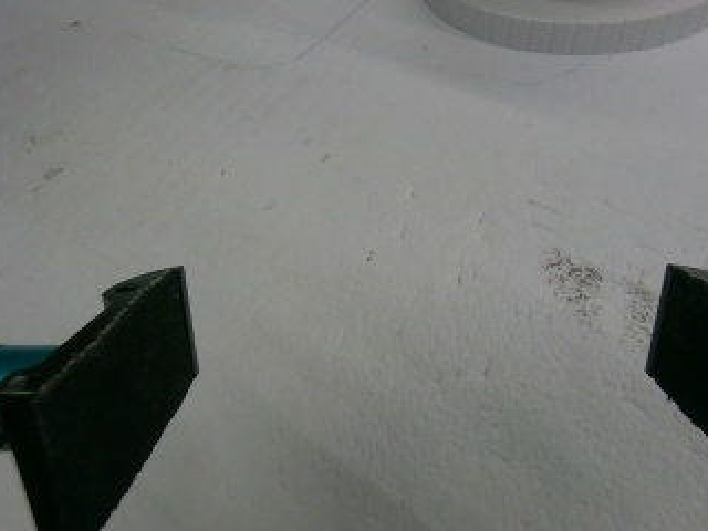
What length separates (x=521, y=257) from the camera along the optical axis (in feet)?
0.533

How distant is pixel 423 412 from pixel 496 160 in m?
0.106

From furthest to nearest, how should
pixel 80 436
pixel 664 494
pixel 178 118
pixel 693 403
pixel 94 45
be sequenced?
pixel 94 45 > pixel 178 118 > pixel 664 494 > pixel 693 403 > pixel 80 436

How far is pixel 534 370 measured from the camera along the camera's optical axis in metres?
0.140

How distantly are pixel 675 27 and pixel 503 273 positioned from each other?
0.157 m

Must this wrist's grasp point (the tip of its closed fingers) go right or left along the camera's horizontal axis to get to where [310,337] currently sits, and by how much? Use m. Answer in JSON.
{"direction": "left", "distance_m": 0.026}

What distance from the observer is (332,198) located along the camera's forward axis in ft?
0.622

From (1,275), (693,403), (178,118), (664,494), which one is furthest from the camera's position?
(178,118)

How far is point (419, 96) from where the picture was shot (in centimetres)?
22.0

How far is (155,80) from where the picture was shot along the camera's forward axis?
10.09 inches

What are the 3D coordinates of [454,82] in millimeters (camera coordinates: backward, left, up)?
(-222, -47, 85)

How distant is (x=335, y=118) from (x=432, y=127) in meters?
0.045

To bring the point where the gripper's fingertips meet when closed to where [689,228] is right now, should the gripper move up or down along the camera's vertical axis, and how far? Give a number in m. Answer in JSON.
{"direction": "up", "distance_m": 0.019}

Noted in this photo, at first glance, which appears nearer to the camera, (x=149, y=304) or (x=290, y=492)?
(x=149, y=304)

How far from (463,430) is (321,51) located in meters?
0.202

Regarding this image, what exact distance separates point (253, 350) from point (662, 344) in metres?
0.114

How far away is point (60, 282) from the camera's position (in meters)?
0.184

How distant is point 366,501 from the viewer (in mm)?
126

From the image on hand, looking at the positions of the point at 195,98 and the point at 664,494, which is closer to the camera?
the point at 664,494

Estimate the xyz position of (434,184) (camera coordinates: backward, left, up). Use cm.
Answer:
(-18.7, -3.2, 3.2)

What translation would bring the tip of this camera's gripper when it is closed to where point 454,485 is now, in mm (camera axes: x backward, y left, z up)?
(-13, -14, -51)

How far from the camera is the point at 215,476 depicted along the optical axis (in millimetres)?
135

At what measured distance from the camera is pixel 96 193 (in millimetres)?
210

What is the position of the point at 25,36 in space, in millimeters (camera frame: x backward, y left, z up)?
(-307, 206, 144)

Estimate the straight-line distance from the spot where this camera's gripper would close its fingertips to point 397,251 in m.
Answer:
0.060

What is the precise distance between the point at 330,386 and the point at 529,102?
14.9 centimetres

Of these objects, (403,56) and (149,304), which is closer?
(149,304)
